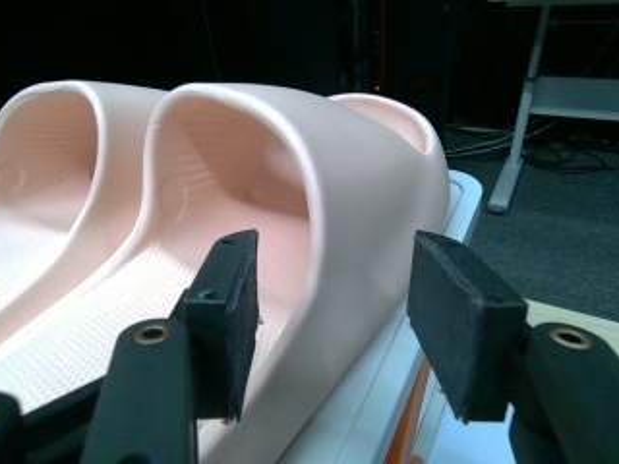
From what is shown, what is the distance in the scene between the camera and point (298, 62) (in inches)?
61.83

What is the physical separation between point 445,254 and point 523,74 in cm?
211.6

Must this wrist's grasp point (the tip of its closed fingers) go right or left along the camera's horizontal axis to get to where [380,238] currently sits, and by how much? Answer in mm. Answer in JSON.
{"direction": "right", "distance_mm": 20}

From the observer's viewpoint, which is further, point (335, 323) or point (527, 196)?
point (527, 196)

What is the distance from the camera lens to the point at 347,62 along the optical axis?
1.685 m

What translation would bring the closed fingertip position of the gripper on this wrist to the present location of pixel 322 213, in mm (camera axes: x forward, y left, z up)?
(9, 1, 12)

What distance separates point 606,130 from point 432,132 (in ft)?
6.994

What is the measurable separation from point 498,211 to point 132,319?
1.660m

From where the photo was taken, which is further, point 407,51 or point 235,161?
point 407,51

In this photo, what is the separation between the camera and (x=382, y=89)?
6.174 ft

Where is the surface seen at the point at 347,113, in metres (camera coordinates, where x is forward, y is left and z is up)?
(0.164, -0.015, 0.046)

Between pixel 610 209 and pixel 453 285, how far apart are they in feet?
5.995

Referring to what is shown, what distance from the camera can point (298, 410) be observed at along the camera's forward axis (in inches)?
4.71

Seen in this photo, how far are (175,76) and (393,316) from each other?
59.64 inches

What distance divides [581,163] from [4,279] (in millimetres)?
2115

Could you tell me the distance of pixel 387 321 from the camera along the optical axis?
156mm

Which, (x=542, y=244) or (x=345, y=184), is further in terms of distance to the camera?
(x=542, y=244)

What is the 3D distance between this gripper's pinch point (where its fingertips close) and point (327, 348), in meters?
0.032

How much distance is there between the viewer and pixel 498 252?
1451 mm

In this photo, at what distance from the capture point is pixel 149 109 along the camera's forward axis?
18.6cm

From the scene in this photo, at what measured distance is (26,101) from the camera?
184 millimetres

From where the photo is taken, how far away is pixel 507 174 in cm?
174.0

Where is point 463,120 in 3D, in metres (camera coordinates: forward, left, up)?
(2.128, -0.768, 0.557)

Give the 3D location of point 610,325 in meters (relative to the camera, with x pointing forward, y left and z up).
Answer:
(0.381, -0.267, -0.083)

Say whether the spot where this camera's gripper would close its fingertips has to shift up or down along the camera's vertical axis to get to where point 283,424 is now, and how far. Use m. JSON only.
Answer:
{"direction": "down", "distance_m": 0.047}

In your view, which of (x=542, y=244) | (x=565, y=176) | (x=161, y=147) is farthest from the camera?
(x=565, y=176)

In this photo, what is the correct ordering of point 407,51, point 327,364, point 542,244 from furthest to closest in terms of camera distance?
point 407,51 > point 542,244 > point 327,364
